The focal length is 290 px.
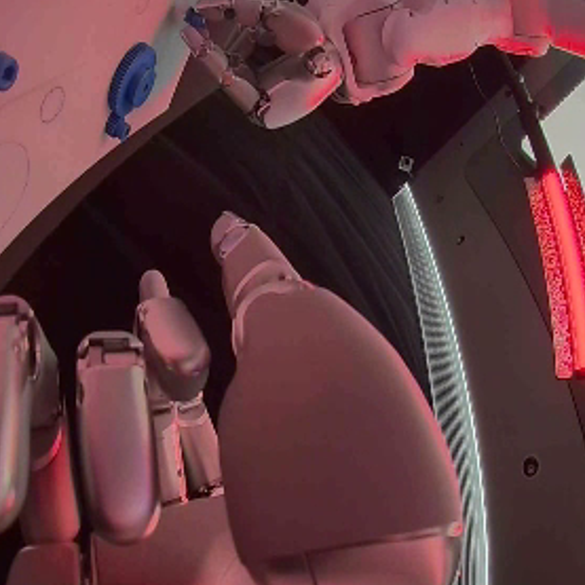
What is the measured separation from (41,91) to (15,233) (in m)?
0.104

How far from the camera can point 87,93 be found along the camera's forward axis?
0.168 meters

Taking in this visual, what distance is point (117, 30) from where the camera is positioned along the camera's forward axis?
15.7 centimetres

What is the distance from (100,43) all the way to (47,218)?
0.166 metres

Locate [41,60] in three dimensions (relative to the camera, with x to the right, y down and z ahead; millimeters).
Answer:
(-137, -116, 103)

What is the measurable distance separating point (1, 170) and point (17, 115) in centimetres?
3.3

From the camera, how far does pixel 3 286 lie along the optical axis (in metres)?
0.180

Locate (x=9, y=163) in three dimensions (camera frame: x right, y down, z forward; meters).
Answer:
(-0.179, -0.076, 0.119)

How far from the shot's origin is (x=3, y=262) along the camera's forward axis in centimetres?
17.0

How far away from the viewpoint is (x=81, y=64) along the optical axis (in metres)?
0.141

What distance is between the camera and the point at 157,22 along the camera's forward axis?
202mm

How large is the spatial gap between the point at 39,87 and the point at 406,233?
3078 mm

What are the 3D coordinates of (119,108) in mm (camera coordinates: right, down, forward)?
(-150, -141, 210)

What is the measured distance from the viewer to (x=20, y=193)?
0.145 meters

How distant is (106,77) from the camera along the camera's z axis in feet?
0.590

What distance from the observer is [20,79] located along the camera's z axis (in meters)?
0.095
